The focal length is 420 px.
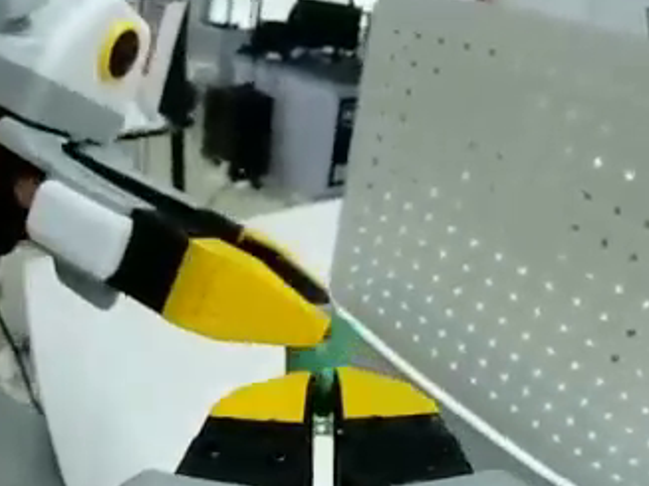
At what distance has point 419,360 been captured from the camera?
0.431 metres

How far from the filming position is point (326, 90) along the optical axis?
2.216 meters

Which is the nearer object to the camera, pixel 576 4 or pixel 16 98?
pixel 16 98

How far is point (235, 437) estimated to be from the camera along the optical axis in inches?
3.06

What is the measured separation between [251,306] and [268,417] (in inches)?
2.17

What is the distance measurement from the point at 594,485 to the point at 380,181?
376 mm

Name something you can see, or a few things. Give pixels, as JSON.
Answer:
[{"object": "hook assembly", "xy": [318, 362]}]

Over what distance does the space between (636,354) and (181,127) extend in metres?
0.870

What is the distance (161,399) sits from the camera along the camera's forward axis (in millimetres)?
369

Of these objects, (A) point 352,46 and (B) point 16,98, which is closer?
(B) point 16,98

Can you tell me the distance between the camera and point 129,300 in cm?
48.1

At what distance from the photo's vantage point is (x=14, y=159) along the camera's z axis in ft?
0.399

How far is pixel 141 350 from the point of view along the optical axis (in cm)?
41.8

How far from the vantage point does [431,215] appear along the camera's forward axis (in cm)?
37.5

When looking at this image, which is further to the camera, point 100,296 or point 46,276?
point 46,276

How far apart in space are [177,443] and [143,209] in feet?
0.951

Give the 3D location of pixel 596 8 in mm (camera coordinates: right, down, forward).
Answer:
(1706, -1366, 1897)

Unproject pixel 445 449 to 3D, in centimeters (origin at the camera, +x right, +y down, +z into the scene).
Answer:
(2.3, 4.1, 7.3)
